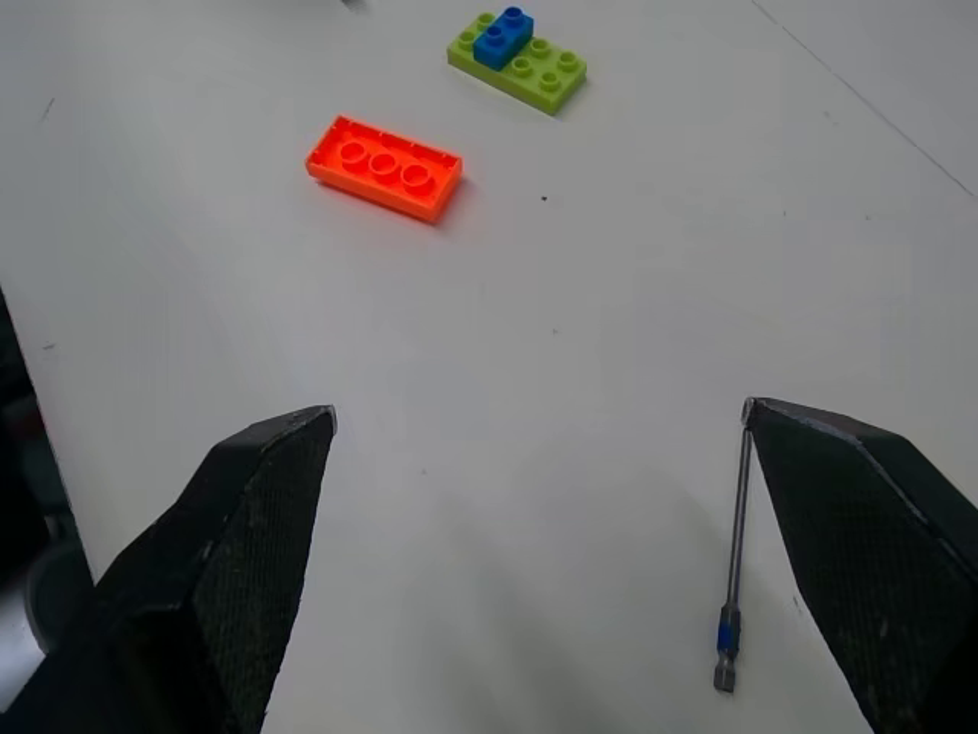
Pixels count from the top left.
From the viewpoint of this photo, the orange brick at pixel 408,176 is 26.1 cm away.
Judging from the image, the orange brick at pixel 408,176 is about 6.4 cm long.
